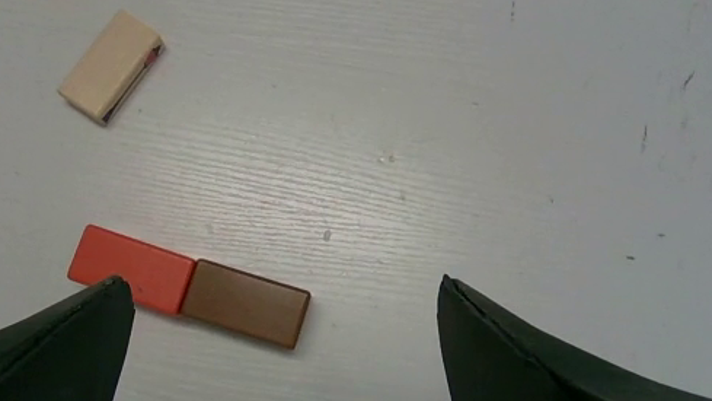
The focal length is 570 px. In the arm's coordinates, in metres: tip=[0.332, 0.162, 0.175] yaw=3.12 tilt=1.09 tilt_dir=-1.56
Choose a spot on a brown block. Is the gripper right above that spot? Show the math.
Brown block: at (254, 306)
Spot straight below the gripper: (306, 316)
Gap right in the picture ≈ -0.026 m
Gap up in the picture ≈ 0.004 m
Picture right, in the arm's axes = (cos(yaw), sin(yaw)) = (cos(3.12), sin(3.12)) = (-1.000, 0.022)
Picture up, in the arm's axes = (-sin(yaw), cos(yaw)) = (-0.022, -1.000)
Move = gap right × picture right + gap up × picture up = -0.026 × (-1.000, 0.022) + 0.004 × (-0.022, -1.000) = (0.026, -0.005) m
Target = tip + move = (0.332, 0.162) + (0.026, -0.005) = (0.358, 0.157) m
Length of the move = √(0.026² + (-0.005)²) = 0.026 m
Lined up (within 0.02 m)? 0.026 ≥ 0.02, so no
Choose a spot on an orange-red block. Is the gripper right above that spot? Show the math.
Orange-red block: at (156, 271)
Spot straight below the gripper: (306, 316)
Gap right in the picture ≈ -0.075 m
Gap up in the picture ≈ 0.021 m
Picture right, in the arm's axes = (cos(yaw), sin(yaw)) = (cos(3.12), sin(3.12)) = (-1.000, 0.022)
Picture up, in the arm's axes = (-sin(yaw), cos(yaw)) = (-0.022, -1.000)
Move = gap right × picture right + gap up × picture up = -0.075 × (-1.000, 0.022) + 0.021 × (-0.022, -1.000) = (0.075, -0.023) m
Target = tip + move = (0.332, 0.162) + (0.075, -0.023) = (0.407, 0.139) m
Length of the move = √(0.075² + (-0.023)²) = 0.078 m
Lined up (within 0.02 m)? 0.078 ≥ 0.02, so no
